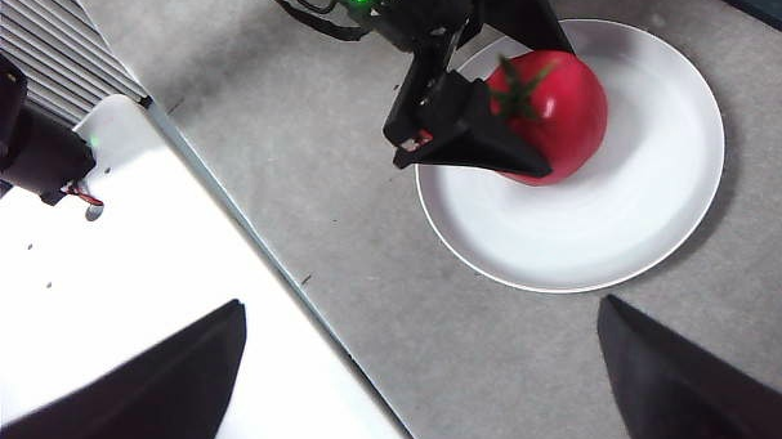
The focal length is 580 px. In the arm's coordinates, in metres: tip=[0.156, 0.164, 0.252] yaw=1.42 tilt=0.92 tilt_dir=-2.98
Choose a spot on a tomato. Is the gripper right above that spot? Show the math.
Tomato: at (559, 120)
Where the gripper would land: (577, 419)
Offset right in the picture ≈ 0.018 m (measured parallel to the ground, though from here the point appears left of the landing spot)
Offset up in the picture ≈ 0.144 m
Picture right, in the arm's axes = (cos(yaw), sin(yaw)) = (cos(1.42), sin(1.42)) = (0.150, 0.989)
Picture up, in the arm's axes = (-sin(yaw), cos(yaw)) = (-0.989, 0.150)
Move = offset right × picture right + offset up × picture up = 0.018 × (0.150, 0.989) + 0.144 × (-0.989, 0.150) = (-0.140, 0.039) m
New position = tip + move = (0.156, 0.164) + (-0.140, 0.039) = (0.016, 0.203) m
Distance to move = √((-0.140)² + 0.039²) = 0.145 m
Lined up (within 0.02 m)? 0.145 ≥ 0.02, so no
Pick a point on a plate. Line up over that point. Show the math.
Plate: at (644, 216)
Where the gripper would land: (577, 419)
Offset right in the picture ≈ 0.052 m
Offset up in the picture ≈ 0.108 m
Picture right, in the arm's axes = (cos(yaw), sin(yaw)) = (cos(1.42), sin(1.42)) = (0.150, 0.989)
Picture up, in the arm's axes = (-sin(yaw), cos(yaw)) = (-0.989, 0.150)
Move = offset right × picture right + offset up × picture up = 0.052 × (0.150, 0.989) + 0.108 × (-0.989, 0.150) = (-0.099, 0.068) m
New position = tip + move = (0.156, 0.164) + (-0.099, 0.068) = (0.057, 0.232) m
Distance to move = √((-0.099)² + 0.068²) = 0.120 m
Already lined up (within 0.02 m)? 0.120 ≥ 0.02, so no
